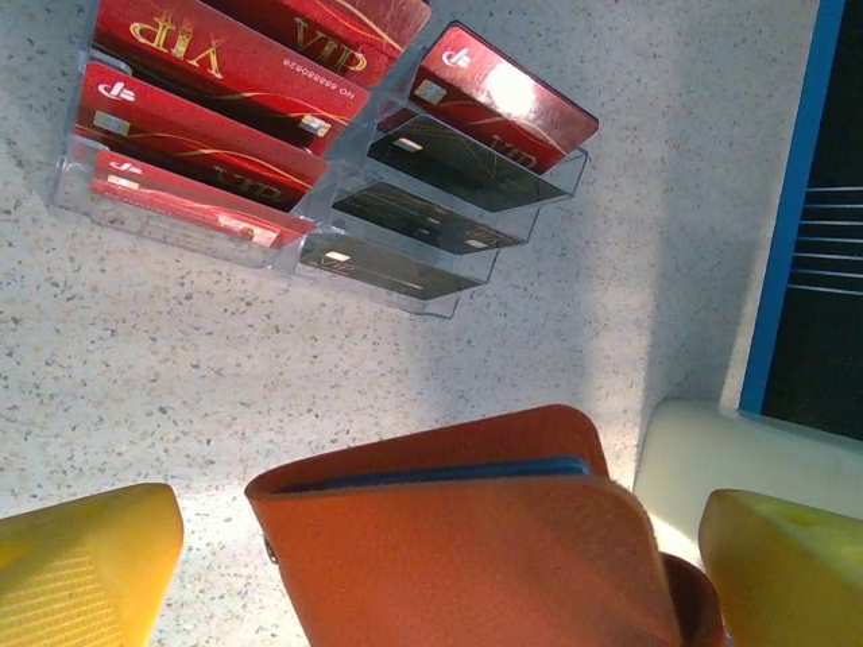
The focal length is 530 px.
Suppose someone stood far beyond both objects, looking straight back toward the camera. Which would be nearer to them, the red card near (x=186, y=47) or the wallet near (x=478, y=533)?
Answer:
the red card
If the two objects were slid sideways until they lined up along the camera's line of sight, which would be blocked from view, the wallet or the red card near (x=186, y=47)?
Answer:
the red card
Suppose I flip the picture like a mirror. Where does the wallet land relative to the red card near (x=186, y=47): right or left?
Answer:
left
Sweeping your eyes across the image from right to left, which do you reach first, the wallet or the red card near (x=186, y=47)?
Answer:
the wallet
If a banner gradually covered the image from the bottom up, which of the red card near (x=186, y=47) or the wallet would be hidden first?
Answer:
the wallet
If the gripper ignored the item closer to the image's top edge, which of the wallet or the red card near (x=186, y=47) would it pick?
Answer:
the wallet
